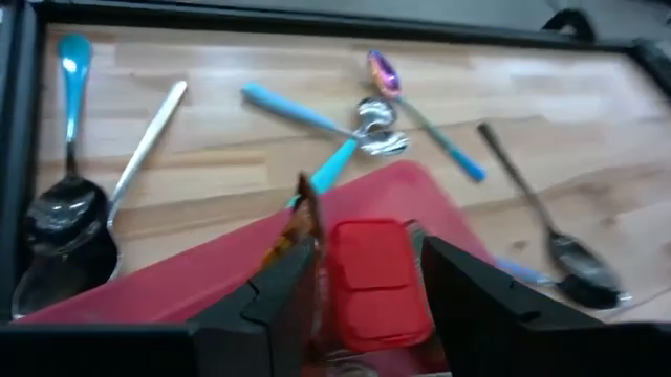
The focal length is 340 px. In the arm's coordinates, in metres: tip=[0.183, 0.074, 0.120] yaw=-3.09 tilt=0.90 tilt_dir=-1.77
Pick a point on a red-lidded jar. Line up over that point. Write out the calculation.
Red-lidded jar: pixel (369, 283)
Going straight down, the gripper lands at: (323, 292)
Gap right in the picture: about 0.022 m
Gap up in the picture: about 0.005 m
Picture right, in the arm's axes = (cos(yaw), sin(yaw)) = (cos(-3.09), sin(-3.09)) = (-0.999, -0.052)
Picture up, in the arm's axes = (-sin(yaw), cos(yaw)) = (0.052, -0.999)
Move = gap right * picture right + gap up * picture up = 0.022 * (-0.999, -0.052) + 0.005 * (0.052, -0.999) = (-0.022, -0.006) m
Goal = tip + move = (0.183, 0.074) + (-0.022, -0.006) = (0.161, 0.068) m
Length of the move = sqrt((-0.022)^2 + (-0.006)^2) = 0.023 m
Lined up before moving (within 0.02 m)? 0.023 >= 0.02, so no
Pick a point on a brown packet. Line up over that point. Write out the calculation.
Brown packet: pixel (301, 214)
Going straight down, the gripper lands at: (323, 292)
Gap right in the picture: about -0.015 m
Gap up in the picture: about 0.030 m
Picture right, in the arm's axes = (cos(yaw), sin(yaw)) = (cos(-3.09), sin(-3.09)) = (-0.999, -0.052)
Picture up, in the arm's axes = (-sin(yaw), cos(yaw)) = (0.052, -0.999)
Move = gap right * picture right + gap up * picture up = -0.015 * (-0.999, -0.052) + 0.030 * (0.052, -0.999) = (0.017, -0.029) m
Goal = tip + move = (0.183, 0.074) + (0.017, -0.029) = (0.200, 0.045) m
Length of the move = sqrt(0.017^2 + (-0.029)^2) = 0.034 m
Lined up before moving (within 0.02 m)? 0.034 >= 0.02, so no
